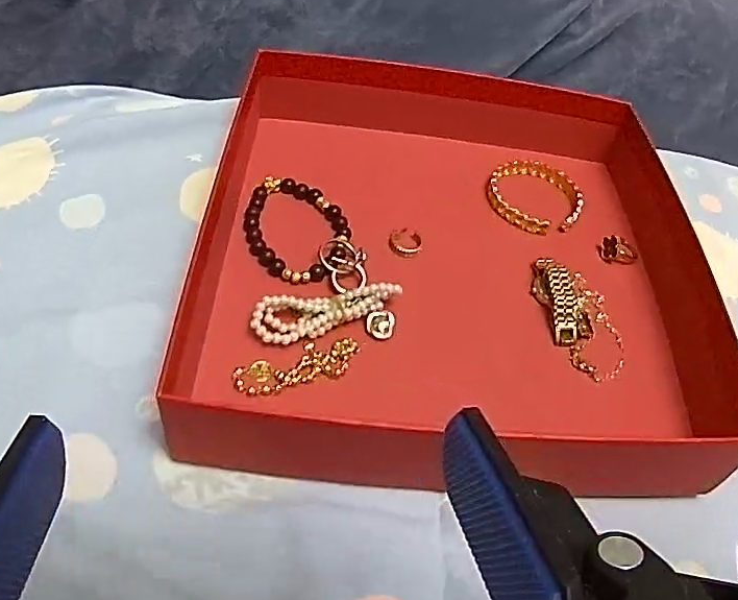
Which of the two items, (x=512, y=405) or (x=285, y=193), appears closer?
(x=512, y=405)

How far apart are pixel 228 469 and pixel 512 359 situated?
0.140 metres

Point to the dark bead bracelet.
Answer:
(291, 229)

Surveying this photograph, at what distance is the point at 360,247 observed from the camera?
0.331 meters

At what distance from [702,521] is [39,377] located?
0.303 meters

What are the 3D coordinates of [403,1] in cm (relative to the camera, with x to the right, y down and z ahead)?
(5.4, -36.8, 74.8)

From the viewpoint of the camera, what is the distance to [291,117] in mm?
390

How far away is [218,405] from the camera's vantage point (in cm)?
20.5

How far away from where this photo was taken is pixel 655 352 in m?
0.312

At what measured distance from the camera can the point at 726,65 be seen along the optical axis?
2.677ft

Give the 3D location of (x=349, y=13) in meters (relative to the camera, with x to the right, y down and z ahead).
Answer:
(-0.015, -0.354, 0.750)

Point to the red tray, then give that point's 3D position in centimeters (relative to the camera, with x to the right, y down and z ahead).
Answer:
(393, 454), at (1.0, 5.4, 22.5)

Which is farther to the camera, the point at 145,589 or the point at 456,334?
the point at 456,334

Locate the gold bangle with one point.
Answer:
(536, 194)

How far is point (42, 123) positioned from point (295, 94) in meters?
0.160

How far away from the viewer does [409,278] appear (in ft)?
1.055

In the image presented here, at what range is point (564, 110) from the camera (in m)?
0.384

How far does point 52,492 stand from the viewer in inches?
3.92

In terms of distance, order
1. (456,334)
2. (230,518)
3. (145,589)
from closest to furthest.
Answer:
1. (145,589)
2. (230,518)
3. (456,334)

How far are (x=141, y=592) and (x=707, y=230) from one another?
1.290ft
